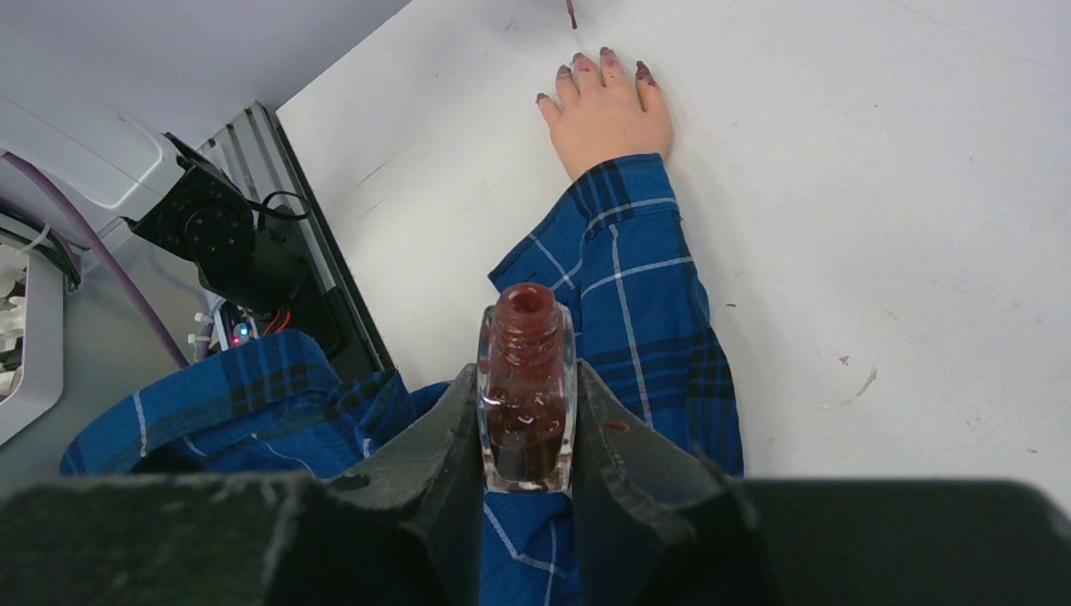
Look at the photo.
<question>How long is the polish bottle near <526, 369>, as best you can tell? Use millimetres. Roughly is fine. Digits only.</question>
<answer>47</answer>
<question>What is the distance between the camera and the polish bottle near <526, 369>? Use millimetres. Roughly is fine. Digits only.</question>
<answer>116</answer>
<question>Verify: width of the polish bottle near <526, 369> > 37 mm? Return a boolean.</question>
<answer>False</answer>
